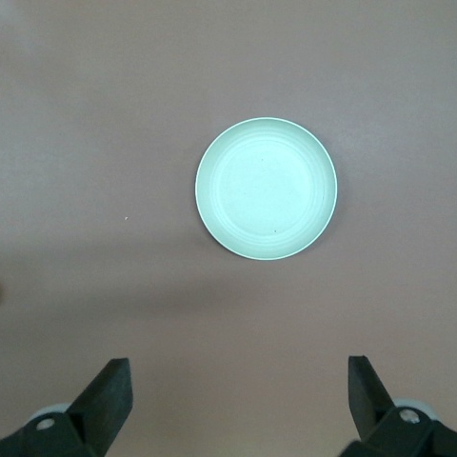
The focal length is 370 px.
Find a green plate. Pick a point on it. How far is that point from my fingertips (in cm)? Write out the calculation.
Where the fingertips would meet: pixel (239, 364), depth ≈ 16.4 cm
Green plate: pixel (267, 188), depth ≈ 60.7 cm
Forward = object depth − fingertip depth = 60.7 − 16.4 = 44.3 cm
Right of the fingertips ≈ 1.5 cm
Down from the fingertips ≈ -12.9 cm
Total distance = √(forward² + right² + down²) = √(44.3² + 1.5² + (-12.9)²) = 46.2 cm
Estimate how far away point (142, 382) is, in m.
0.648
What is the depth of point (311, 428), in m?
0.658
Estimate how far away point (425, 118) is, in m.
0.596
